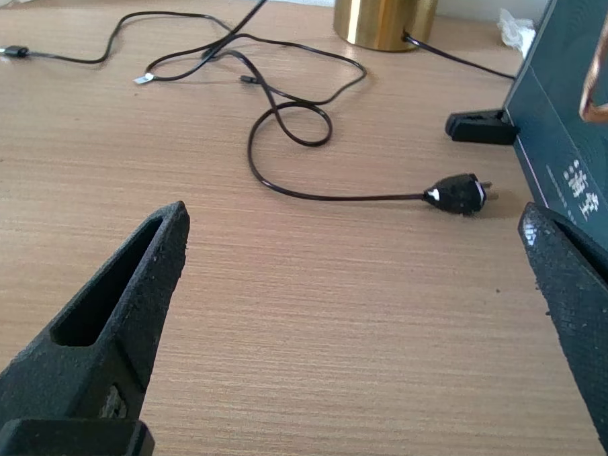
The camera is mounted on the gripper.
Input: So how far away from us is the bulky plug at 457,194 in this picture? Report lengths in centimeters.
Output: 31.5
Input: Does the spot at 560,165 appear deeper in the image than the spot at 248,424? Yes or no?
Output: yes
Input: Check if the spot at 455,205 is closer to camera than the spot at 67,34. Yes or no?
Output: yes
